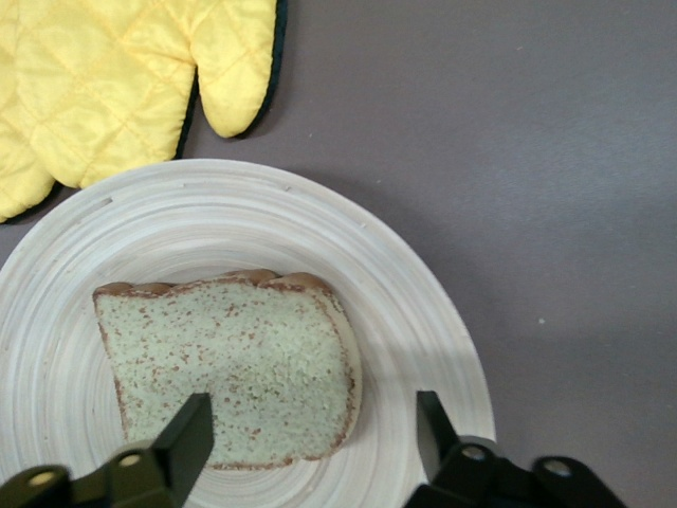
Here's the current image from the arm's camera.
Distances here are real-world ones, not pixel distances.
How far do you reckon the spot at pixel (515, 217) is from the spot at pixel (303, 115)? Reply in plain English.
Measured in 3D, the distance from the spot at pixel (515, 217) to the spot at pixel (303, 115) is 136 mm.
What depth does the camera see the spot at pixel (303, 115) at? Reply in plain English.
The camera is separated from the spot at pixel (303, 115) by 244 mm.
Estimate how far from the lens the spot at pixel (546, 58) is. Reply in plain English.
The camera is separated from the spot at pixel (546, 58) by 220 mm.
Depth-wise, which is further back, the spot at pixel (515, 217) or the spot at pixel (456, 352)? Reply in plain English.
Of the spot at pixel (515, 217) and the spot at pixel (456, 352), the more distant from the viewpoint is the spot at pixel (515, 217).
